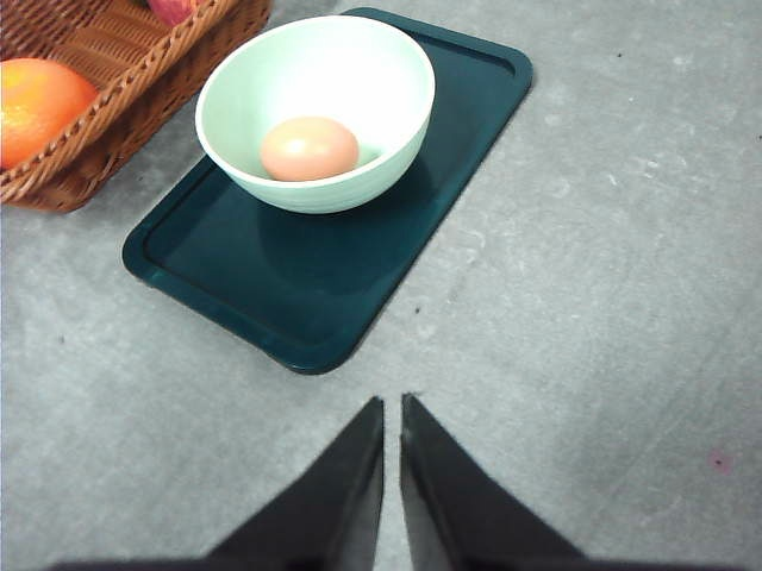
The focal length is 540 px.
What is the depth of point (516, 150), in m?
0.345
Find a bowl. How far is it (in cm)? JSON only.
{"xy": [353, 70], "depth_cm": 34.2}
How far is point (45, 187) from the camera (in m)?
0.313
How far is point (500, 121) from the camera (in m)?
0.348
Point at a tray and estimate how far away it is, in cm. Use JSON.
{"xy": [298, 284], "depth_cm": 30.7}
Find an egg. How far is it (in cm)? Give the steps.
Position in the image: (305, 148)
Edge pixels: (260, 149), (357, 149)
Size in the image = 357 − 260 = 97 px
Real size ≈ 5.6 cm
Depth = focal length × real size / size in the image = 540 × 5.6 / 97 = 31.2 cm
